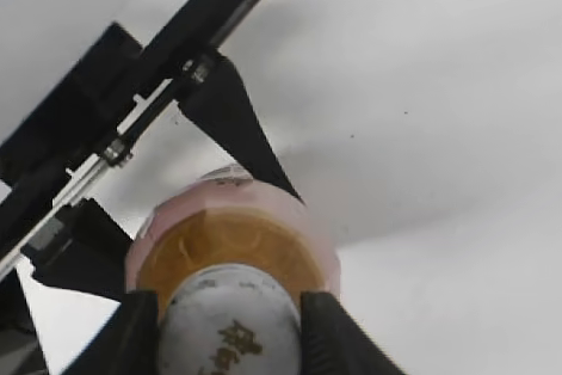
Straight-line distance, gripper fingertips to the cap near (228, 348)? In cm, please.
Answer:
2.2 centimetres
